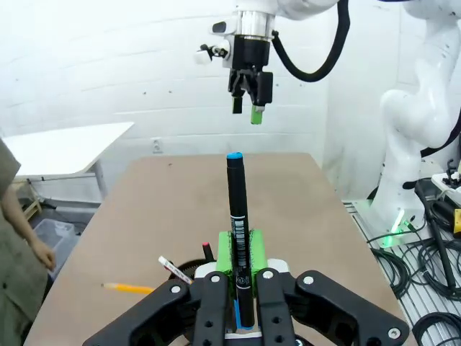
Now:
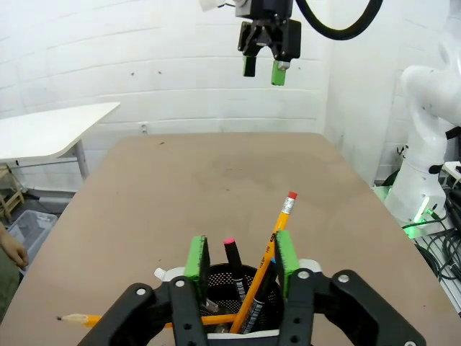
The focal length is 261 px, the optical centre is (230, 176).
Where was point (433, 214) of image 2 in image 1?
[409, 225]
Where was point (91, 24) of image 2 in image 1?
[104, 46]
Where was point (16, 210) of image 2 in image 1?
[34, 218]
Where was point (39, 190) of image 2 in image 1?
[56, 200]
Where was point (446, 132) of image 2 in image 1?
[421, 151]
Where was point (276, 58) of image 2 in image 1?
[254, 104]
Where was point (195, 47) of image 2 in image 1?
[202, 68]
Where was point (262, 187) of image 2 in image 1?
[249, 203]
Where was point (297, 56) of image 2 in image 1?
[269, 101]
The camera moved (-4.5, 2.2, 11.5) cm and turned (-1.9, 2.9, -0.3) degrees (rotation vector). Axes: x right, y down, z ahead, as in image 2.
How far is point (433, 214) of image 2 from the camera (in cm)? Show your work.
Same point in image 1: (409, 225)
Lens distortion: too large to triangulate
Depth: about 51.7 cm
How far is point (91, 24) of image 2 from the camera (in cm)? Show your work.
Same point in image 1: (104, 46)
Lens distortion: too large to triangulate
Depth: about 124.3 cm
